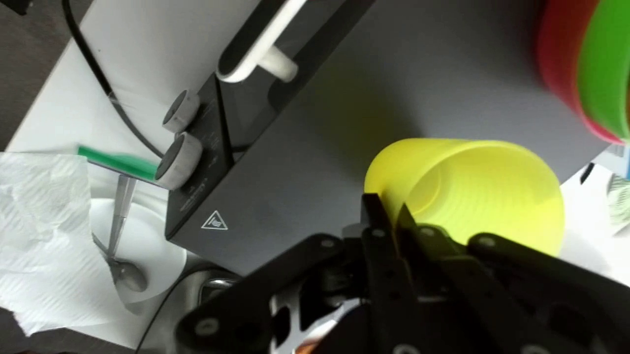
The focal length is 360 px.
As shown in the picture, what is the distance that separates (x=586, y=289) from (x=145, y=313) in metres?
0.57

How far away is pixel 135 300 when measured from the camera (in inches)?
20.07

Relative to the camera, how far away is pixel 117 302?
0.49 metres

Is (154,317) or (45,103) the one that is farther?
(154,317)

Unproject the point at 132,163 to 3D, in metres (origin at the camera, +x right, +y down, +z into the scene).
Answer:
(-0.217, -0.018, 0.424)

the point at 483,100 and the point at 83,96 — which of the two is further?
the point at 83,96

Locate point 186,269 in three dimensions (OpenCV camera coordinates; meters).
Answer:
(-0.186, 0.129, 0.514)

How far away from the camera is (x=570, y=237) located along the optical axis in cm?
56.8

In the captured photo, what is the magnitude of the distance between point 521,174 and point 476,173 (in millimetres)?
26

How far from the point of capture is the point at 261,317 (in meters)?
0.09

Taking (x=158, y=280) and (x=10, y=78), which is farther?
(x=10, y=78)

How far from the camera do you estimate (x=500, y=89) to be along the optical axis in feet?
0.72

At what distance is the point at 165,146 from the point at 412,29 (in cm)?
32.5

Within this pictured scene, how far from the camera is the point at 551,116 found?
0.770 ft

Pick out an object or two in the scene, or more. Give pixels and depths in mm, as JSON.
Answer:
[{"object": "yellow cup", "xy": [487, 191], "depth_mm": 201}]

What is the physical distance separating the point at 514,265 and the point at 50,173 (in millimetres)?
466

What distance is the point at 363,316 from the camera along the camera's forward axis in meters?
0.09

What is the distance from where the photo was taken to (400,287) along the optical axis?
9.2cm
